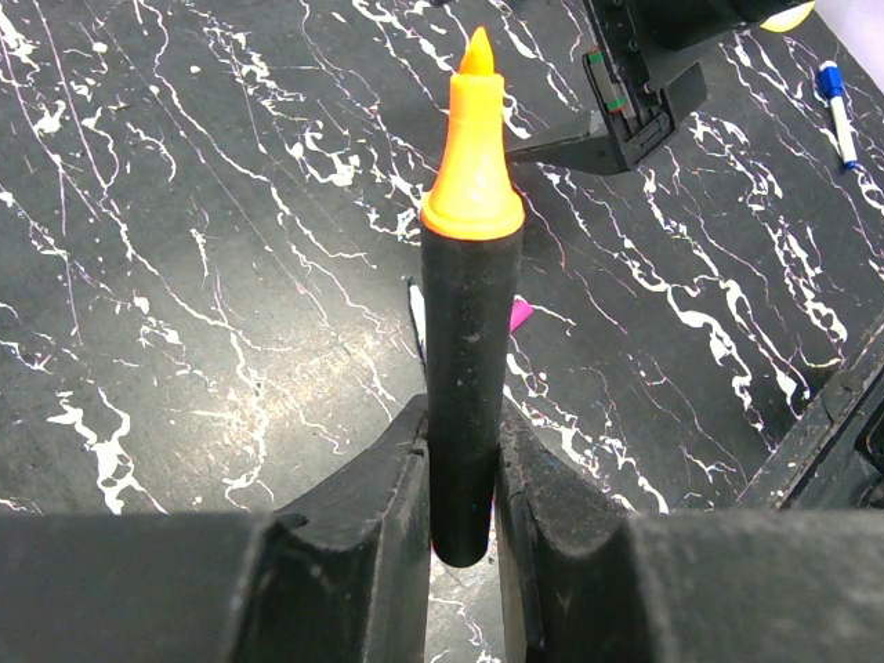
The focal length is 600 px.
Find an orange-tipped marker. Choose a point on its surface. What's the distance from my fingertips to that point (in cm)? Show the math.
Where the fingertips would meet: pixel (462, 408), depth ~ 14.9 cm
Orange-tipped marker: pixel (473, 207), depth ~ 8.6 cm
Ahead = object depth - fingertip depth = 8.6 - 14.9 = -6.3 cm
Right of the fingertips ~ 0.2 cm
Down from the fingertips ~ -3.6 cm
Total distance = sqrt(ahead**2 + right**2 + down**2) = sqrt((-6.3)**2 + 0.2**2 + (-3.6)**2) = 7.3 cm
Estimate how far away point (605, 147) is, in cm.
29.6
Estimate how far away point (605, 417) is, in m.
0.371
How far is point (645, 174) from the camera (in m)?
0.443
